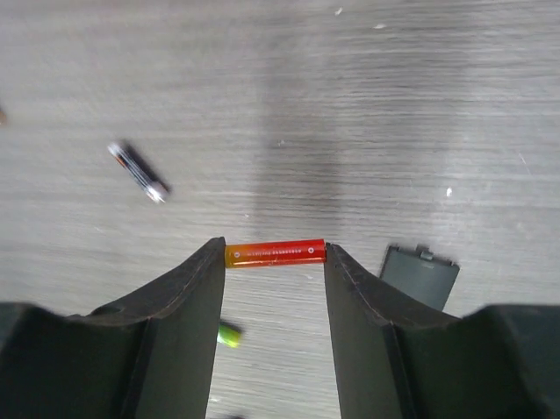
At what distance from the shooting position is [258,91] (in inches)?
7.33

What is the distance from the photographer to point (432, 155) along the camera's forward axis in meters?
0.176

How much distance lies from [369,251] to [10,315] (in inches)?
7.04

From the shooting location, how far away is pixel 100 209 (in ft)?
0.743

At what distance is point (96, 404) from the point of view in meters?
0.052

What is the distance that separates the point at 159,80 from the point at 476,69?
16.7 cm

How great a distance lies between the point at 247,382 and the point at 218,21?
0.227 metres

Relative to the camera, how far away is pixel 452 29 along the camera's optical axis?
0.160 metres

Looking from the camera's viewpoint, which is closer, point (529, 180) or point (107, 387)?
point (107, 387)

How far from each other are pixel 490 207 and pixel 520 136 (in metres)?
0.037

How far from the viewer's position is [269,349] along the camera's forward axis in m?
0.226

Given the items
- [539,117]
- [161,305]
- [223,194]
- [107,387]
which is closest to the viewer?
[107,387]

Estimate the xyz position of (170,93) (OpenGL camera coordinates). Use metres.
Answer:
(-0.063, 0.067, -0.197)

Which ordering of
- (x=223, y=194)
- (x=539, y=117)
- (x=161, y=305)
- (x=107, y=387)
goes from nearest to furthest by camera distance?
1. (x=107, y=387)
2. (x=161, y=305)
3. (x=539, y=117)
4. (x=223, y=194)

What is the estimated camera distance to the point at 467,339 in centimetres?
4.2

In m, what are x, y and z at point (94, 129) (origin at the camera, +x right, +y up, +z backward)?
(-0.116, 0.050, -0.213)

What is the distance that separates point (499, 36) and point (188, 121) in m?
0.163

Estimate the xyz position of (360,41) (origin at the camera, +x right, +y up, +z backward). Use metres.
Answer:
(0.040, 0.083, -0.170)

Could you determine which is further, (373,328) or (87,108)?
(87,108)

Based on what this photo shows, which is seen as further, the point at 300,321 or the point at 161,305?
the point at 300,321

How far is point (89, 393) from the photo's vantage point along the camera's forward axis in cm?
5.0

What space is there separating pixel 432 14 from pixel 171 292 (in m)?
0.167

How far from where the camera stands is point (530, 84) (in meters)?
0.159
